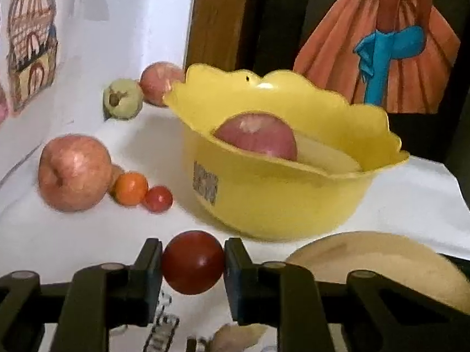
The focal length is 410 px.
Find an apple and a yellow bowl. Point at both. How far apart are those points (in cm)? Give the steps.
Apple: at (258, 138), depth ≈ 30.2 cm
Yellow bowl: at (277, 203), depth ≈ 29.4 cm
Gap in the image plane ≈ 5.0 cm
Depth gap = 30.2 − 29.4 = 0.8 cm
Straight-line distance = √(gap in the image plane² + depth gap²) = √(5.0² + 0.8²) = 5.1 cm
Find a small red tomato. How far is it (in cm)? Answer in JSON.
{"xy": [192, 262], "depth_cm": 13.9}
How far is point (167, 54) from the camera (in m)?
0.628
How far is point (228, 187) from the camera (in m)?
0.305
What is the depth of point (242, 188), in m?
0.297
